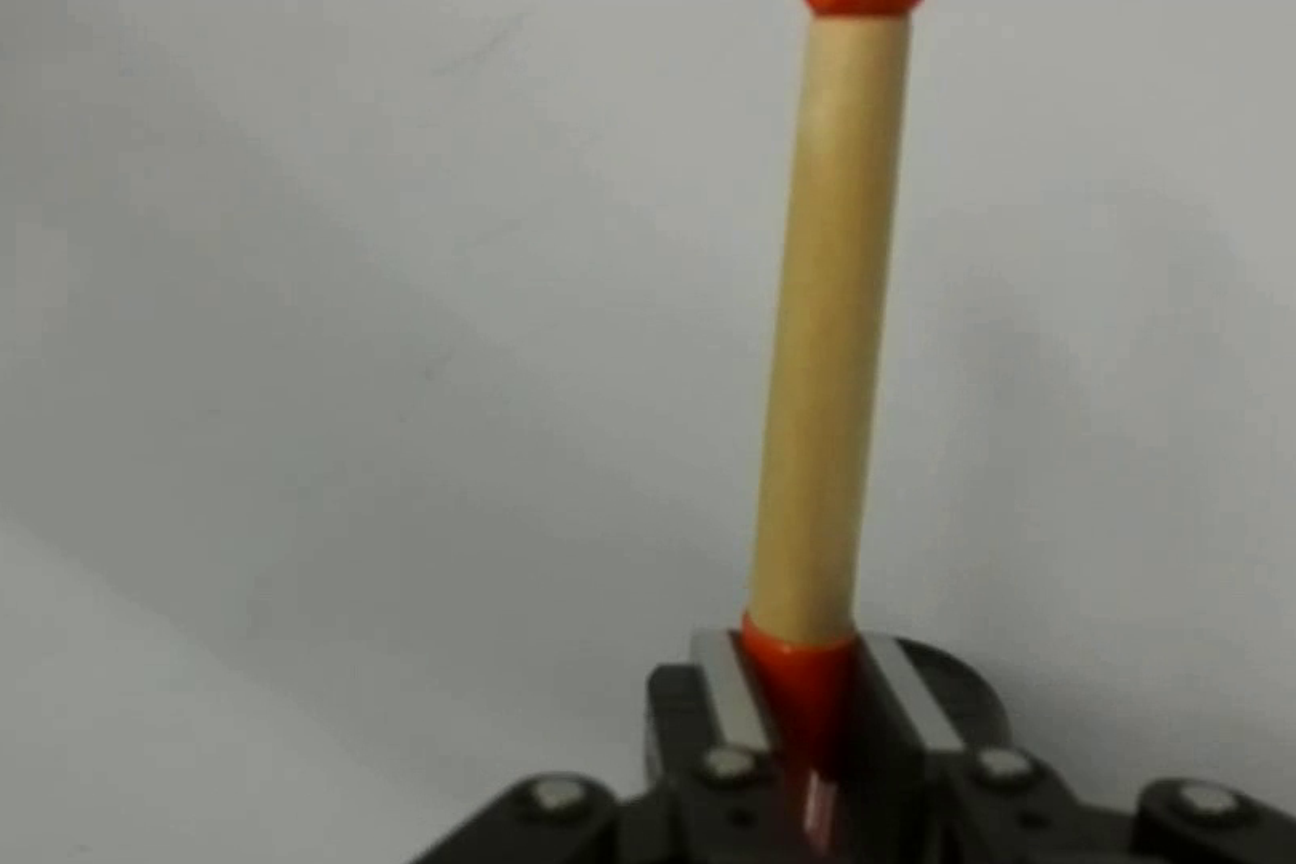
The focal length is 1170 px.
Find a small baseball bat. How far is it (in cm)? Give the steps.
Position in the image: (829, 336)
Endpoints: (766, 410), (871, 421)
Span in pixels = √((871 − 766)² + (421 − 410)²) = 106 px
Real span ≈ 1.3 cm
Depth = focal length × real span / span in pixels = 1170 × 1.3 / 106 = 14.3 cm
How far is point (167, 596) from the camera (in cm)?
30.4
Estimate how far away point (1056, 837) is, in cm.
11.5
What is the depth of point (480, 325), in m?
0.234
